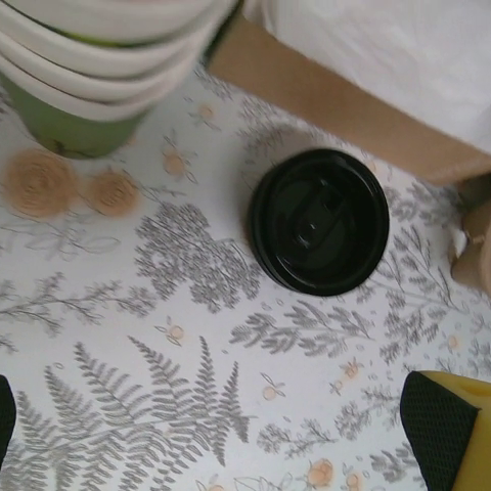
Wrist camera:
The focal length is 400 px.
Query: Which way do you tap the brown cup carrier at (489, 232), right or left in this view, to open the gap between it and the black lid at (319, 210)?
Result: right
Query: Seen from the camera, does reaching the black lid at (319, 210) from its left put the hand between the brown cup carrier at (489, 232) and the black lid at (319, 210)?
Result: no
